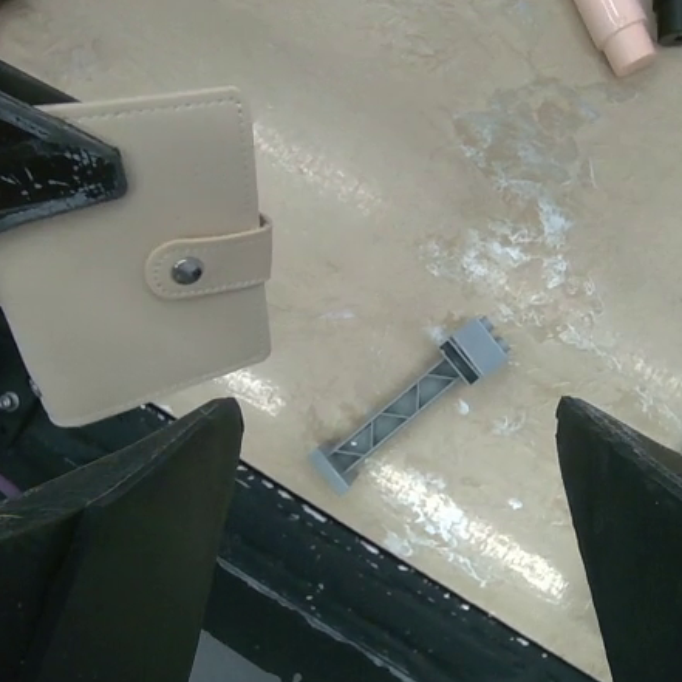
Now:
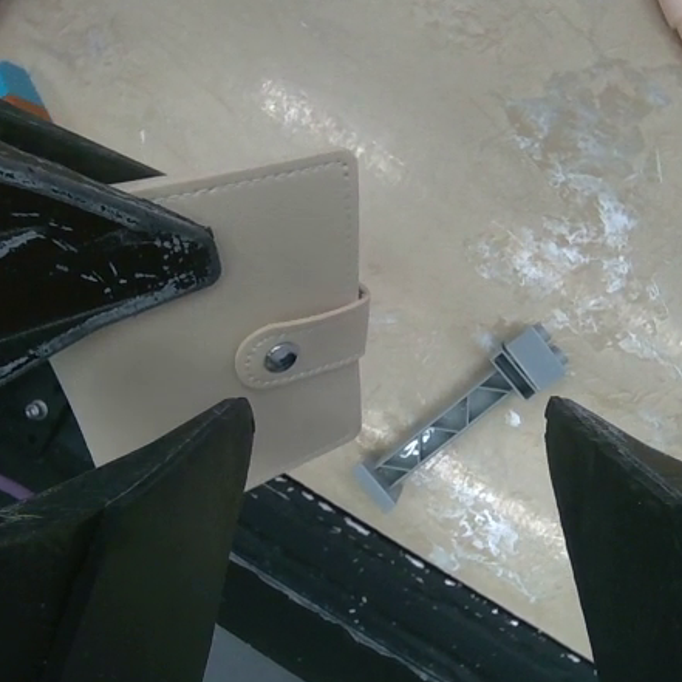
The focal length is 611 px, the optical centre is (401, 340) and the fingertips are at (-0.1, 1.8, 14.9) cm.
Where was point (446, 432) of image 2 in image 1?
[397, 418]
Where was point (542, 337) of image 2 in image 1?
[485, 328]
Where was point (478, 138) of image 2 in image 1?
[428, 147]
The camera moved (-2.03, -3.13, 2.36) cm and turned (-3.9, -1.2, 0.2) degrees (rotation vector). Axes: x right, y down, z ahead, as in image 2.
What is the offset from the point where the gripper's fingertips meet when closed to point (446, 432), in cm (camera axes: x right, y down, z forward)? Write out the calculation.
Match in image 1: (397, 418)
Lens distortion: small
Corrected for the turn = (397, 418) rotated by (3.9, 1.2, -0.2) degrees = (410, 376)
Shift in y = 376 - 432 = -56 px
Pixels from centre = 376 - 340 = 36 px
Depth = (focal length * move down - pixels from centre * move ahead) / shift = (611 * (-3.13) - 36 * 2.36) / (-56) = (-1912.43 - 84.96) / (-56) = -1997.39 / (-56) = 35.7 cm
Right of the camera = (x - centre x) * depth / focal length = (446 - 401) * 35.7 / 611 = 2.6 cm
Down from the camera = (y - centre y) * depth / focal length = (432 - 340) * 35.7 / 611 = 5.4 cm
From the fingertips = (right, down, depth) - fingertips = (2.6, 5.4, 35.7) - (-0.1, 1.8, 14.9) = (2.7, 3.6, 20.8) cm
Between the fingers? no
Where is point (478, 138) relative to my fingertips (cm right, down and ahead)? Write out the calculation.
Match in image 1: (428, 147)
Lens distortion: small
Corrected for the turn = (428, 147) rotated by (3.9, 1.2, -0.2) degrees = (441, 100)
Shift in y = 100 - 138 = -38 px
Pixels from centre = 100 - 340 = -240 px
Depth = (focal length * move down - pixels from centre * move ahead) / shift = (611 * (-3.13) - (-240) * 2.36) / (-38) = (-1912.43 - (-566.4)) / (-38) = -1346.03 / (-38) = 35.4 cm
Right of the camera = (x - centre x) * depth / focal length = (478 - 401) * 35.4 / 611 = 4.5 cm
Down from the camera = (y - centre y) * depth / focal length = (138 - 340) * 35.4 / 611 = -11.7 cm
From the fingertips = (right, down, depth) - fingertips = (4.5, -11.7, 35.4) - (-0.1, 1.8, 14.9) = (4.6, -13.5, 20.5) cm
Between the fingers? no
